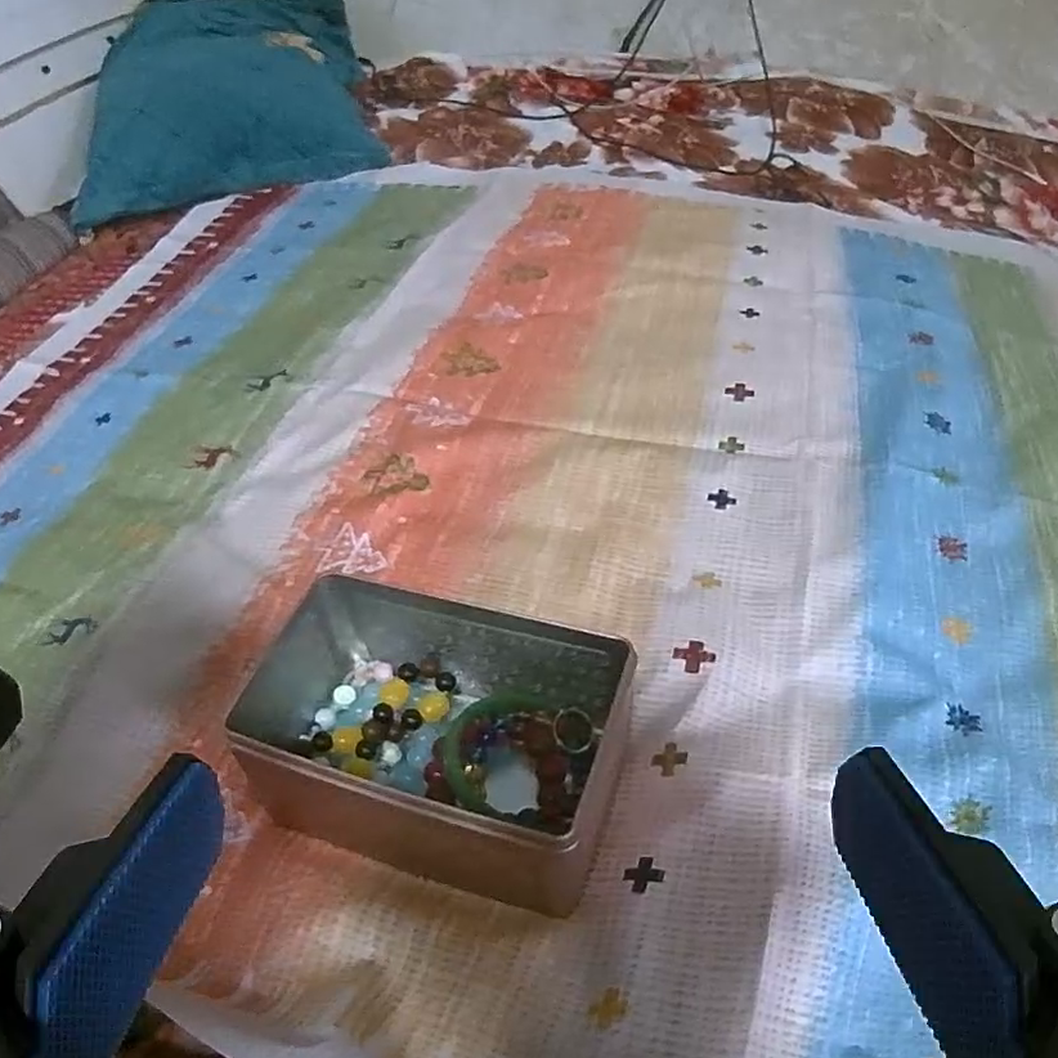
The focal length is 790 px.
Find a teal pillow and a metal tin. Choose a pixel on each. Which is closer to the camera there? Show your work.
Teal pillow: pixel (223, 92), depth ≈ 79.3 cm
Metal tin: pixel (345, 621), depth ≈ 34.7 cm
Compare the depths: 34.7 < 79.3
Closer to the camera: metal tin
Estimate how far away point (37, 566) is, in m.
0.421
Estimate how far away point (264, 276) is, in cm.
68.2
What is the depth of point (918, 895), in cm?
8.5
